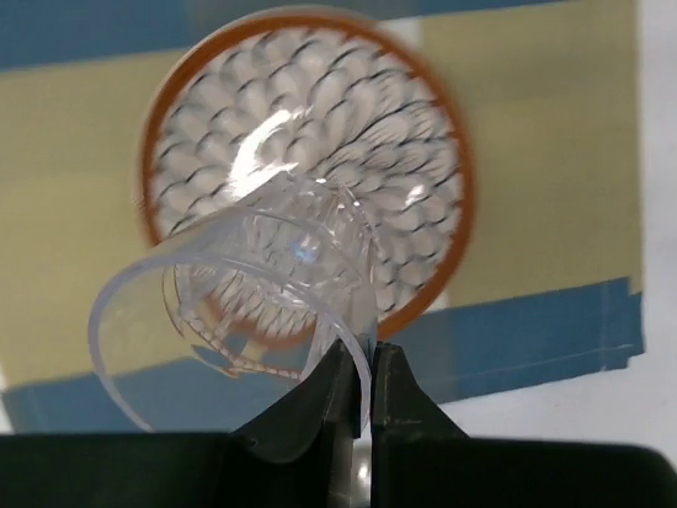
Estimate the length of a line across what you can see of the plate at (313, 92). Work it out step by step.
Real size ≈ 19.7 cm
Edges: (159, 90), (472, 217)
Size in the image = √((472 − 159)² + (217 − 90)²) = 338 px
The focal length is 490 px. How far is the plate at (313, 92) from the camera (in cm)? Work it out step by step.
Distance = focal length × real size ÷ size in the image = 490 × 19.7 ÷ 338 = 28.6 cm
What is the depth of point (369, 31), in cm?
27.3
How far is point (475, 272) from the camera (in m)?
0.358
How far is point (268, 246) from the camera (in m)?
0.193
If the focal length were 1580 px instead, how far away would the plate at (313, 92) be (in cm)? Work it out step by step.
Distance = focal length × real size ÷ size in the image = 1580 × 19.7 ÷ 338 = 92.1 cm
